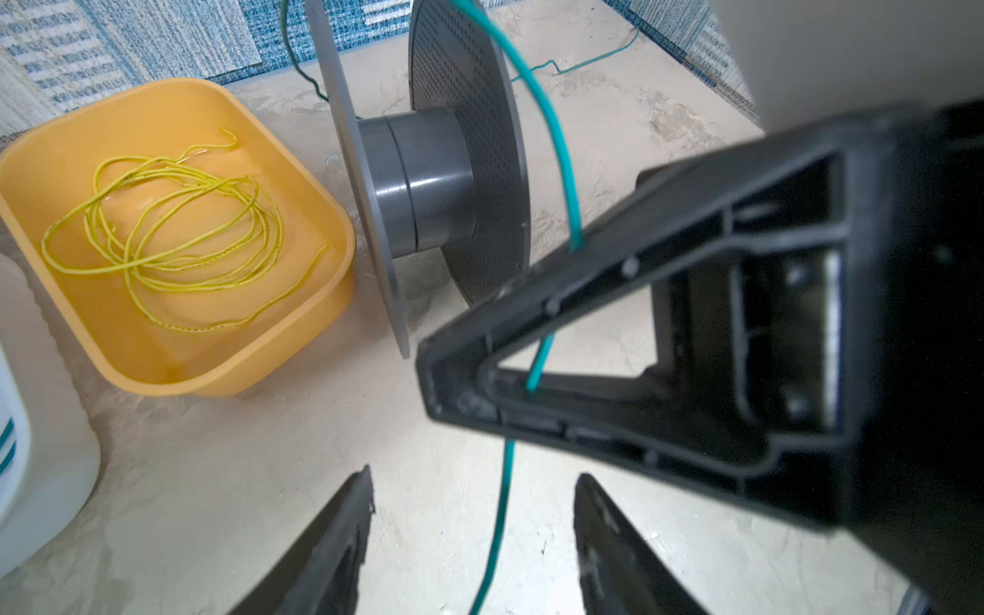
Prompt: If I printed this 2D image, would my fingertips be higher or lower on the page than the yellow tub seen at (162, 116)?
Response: lower

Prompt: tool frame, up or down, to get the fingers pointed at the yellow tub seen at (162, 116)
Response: up

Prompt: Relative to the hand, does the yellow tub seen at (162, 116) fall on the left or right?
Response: left

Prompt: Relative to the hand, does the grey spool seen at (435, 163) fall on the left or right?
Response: left

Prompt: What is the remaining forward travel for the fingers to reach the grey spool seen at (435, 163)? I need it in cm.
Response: 11.9

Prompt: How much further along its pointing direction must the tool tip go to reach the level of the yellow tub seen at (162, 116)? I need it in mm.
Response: 278

